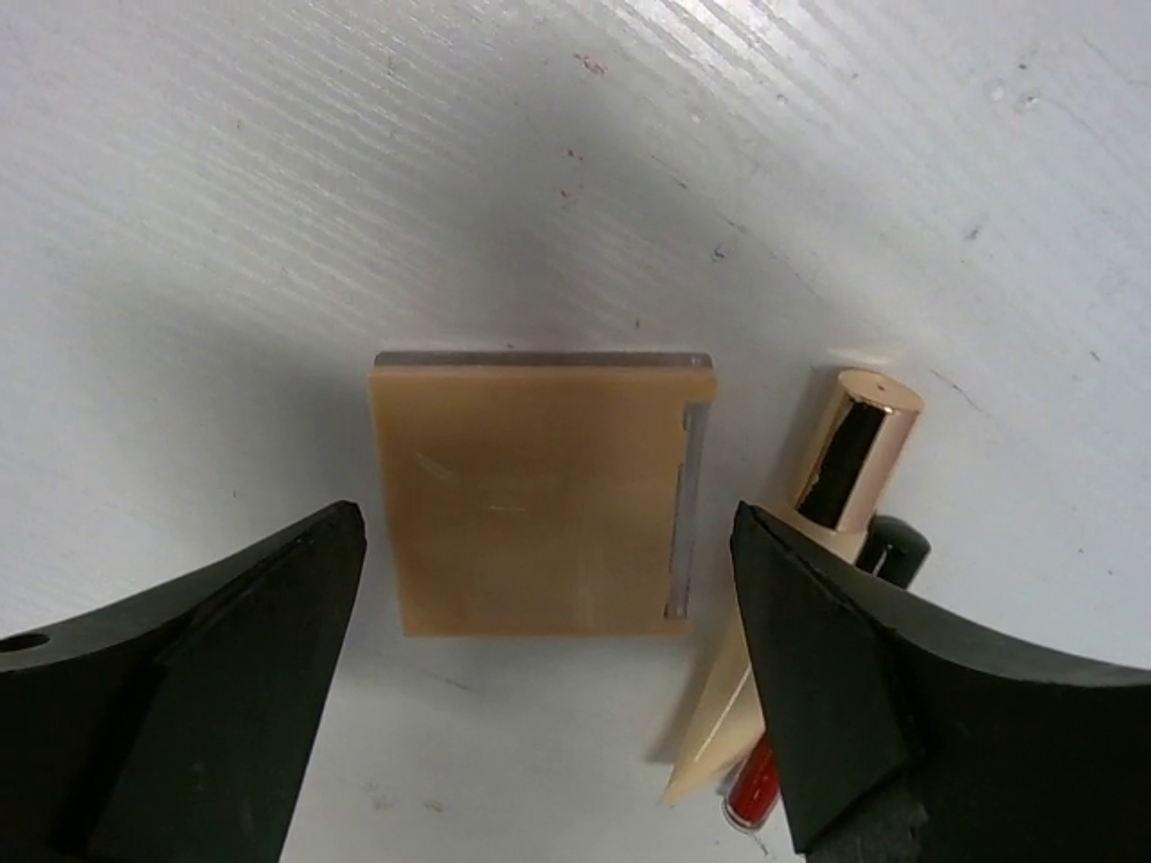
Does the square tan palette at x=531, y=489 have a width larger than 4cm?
yes
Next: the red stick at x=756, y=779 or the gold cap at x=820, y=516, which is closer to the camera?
the gold cap
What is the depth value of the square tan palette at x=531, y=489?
approx. 14.9cm
